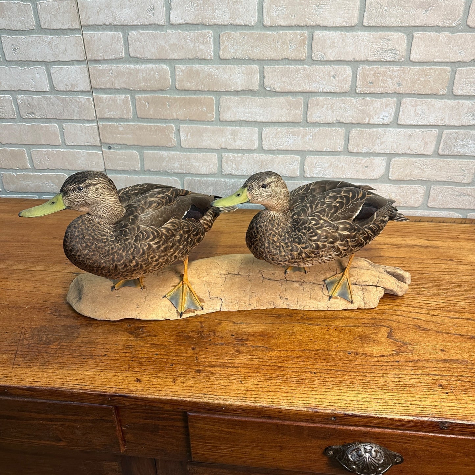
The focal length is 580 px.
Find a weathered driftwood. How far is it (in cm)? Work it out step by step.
Location: (236, 287)
Opposite edges: (67, 296), (409, 280)
Size in pixels = √((409 − 67)² + (296 − 280)²) = 342 px
True size ≈ 62.3 cm
Depth = focal length × true size / size in pixels = 580 × 62.3 / 342 = 105.7 cm
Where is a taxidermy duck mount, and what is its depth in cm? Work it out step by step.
Location: (233, 277)
Opposite edges: (22, 214), (410, 277)
Size in pixels = √((410 − 22)² + (277 − 214)²) = 393 px
True size ≈ 68.2 cm
Depth = focal length × true size / size in pixels = 580 × 68.2 / 393 = 100.7 cm
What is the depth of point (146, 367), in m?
0.920
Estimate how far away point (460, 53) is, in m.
1.180
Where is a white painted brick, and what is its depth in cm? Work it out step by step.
Location: (358, 46)
Opposite edges: (311, 45), (404, 46)
Size in pixels = √((404 − 311)² + (46 − 45)²) = 93 px
True size ≈ 19.1 cm
Depth = focal length × true size / size in pixels = 580 × 19.1 / 93 = 119.1 cm
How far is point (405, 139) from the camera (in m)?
1.287
